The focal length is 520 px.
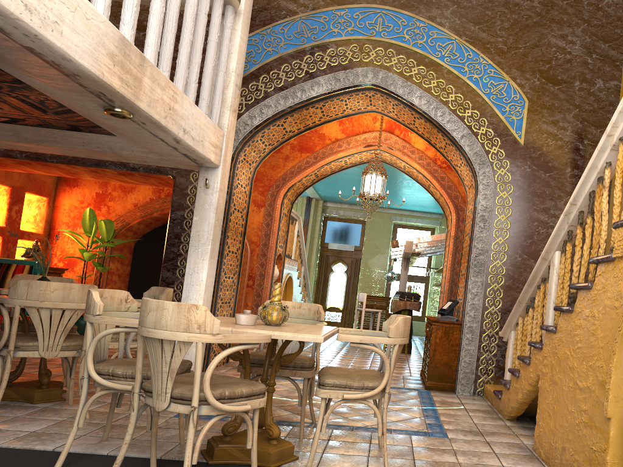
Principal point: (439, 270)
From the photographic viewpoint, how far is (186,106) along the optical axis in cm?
441

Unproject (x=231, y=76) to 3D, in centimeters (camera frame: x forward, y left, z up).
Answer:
(541, 218, 202)

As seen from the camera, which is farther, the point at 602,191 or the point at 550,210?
the point at 550,210

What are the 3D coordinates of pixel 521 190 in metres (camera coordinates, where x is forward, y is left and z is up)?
(7.80, -1.25, 1.21)

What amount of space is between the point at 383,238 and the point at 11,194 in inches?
431

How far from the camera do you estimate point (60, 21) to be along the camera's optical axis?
276 cm

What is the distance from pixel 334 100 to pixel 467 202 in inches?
106

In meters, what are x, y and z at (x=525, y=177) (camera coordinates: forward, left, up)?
(7.81, -1.32, 1.41)

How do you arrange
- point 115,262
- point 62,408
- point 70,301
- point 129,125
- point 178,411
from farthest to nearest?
point 115,262 > point 62,408 > point 70,301 > point 129,125 > point 178,411

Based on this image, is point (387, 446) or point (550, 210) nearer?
point (387, 446)

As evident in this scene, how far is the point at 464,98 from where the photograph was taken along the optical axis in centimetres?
779

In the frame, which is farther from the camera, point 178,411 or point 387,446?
point 387,446

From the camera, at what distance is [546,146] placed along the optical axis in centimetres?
787

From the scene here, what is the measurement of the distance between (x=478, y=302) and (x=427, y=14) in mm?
4413

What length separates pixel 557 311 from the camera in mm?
4577

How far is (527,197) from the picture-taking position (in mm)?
7801

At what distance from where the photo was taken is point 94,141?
4.97 meters

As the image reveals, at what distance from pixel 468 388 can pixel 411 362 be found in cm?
341

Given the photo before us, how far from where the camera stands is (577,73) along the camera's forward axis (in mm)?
7958

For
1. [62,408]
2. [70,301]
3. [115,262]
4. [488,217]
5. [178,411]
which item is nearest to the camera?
[178,411]

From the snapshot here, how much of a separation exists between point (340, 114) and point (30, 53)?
583 cm

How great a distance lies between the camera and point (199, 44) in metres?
4.63

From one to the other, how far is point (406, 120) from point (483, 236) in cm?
247
